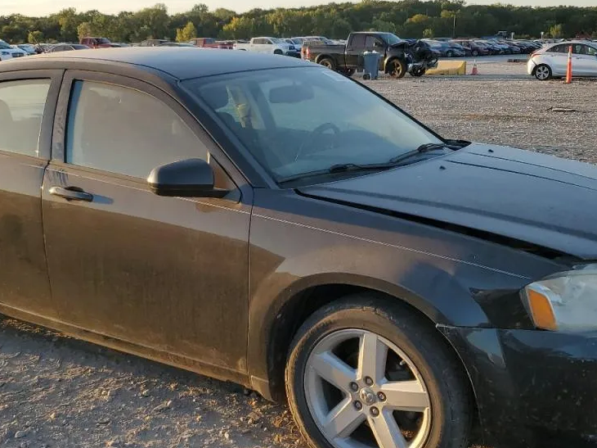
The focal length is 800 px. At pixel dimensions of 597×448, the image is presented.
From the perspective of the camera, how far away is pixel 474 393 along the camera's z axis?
2887 millimetres

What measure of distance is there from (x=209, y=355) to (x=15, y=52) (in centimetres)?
4210

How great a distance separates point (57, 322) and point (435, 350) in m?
2.15

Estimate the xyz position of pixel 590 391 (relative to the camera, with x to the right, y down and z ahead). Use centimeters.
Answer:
(102, 58, 275)

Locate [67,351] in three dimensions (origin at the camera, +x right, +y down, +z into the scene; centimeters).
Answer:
(-133, 74, 456)

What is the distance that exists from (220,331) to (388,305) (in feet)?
2.75

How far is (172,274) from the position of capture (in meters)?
3.59

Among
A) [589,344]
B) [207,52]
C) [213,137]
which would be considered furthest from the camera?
[207,52]

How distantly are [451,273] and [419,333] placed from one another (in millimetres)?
258

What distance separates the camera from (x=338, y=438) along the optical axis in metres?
3.25

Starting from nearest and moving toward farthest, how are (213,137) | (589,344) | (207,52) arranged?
(589,344)
(213,137)
(207,52)

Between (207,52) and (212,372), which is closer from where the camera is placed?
(212,372)

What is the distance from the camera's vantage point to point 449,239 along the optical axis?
295 cm

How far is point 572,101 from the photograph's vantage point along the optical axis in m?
20.6

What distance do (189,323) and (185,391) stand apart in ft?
1.98

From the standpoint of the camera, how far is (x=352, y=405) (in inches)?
125

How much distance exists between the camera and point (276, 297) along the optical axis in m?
3.28

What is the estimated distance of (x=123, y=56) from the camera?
13.6 ft

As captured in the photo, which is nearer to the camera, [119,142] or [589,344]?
[589,344]

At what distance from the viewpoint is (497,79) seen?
31.8 meters

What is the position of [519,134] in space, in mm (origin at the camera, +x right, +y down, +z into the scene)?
(3722, -1492, 13526)

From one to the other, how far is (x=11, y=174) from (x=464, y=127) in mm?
11670

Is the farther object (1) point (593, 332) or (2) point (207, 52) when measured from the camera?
(2) point (207, 52)
